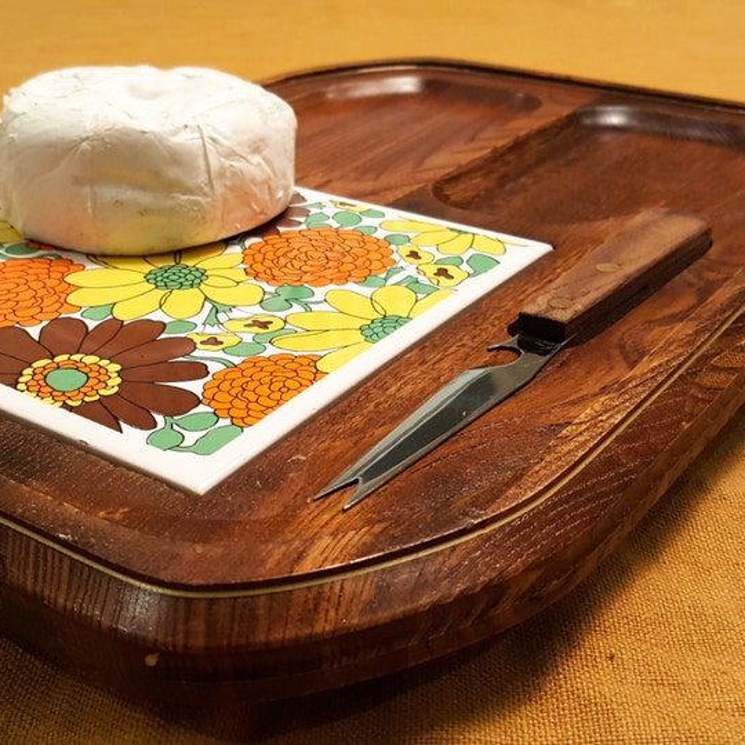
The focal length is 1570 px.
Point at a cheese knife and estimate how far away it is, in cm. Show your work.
Location: (541, 338)
Opposite edges: (318, 498), (698, 217)
Size in pixels = √((698 - 318)² + (498 - 217)²) = 473 px
Physical size ≈ 13.6 cm
Distance from the camera = focal length · physical size / size in pixels = 1570 · 13.6 / 473 = 45.1 cm
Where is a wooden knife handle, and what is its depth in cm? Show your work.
Location: (616, 275)
Opposite edges: (522, 334), (702, 218)
Size in pixels = √((702 - 522)² + (334 - 218)²) = 214 px
Physical size ≈ 6.4 cm
Distance from the camera = focal length · physical size / size in pixels = 1570 · 6.4 / 214 = 47.0 cm
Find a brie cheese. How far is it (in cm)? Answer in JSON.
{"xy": [141, 157], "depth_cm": 49.1}
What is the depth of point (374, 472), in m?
0.392
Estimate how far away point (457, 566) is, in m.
0.365
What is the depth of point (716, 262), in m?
0.495
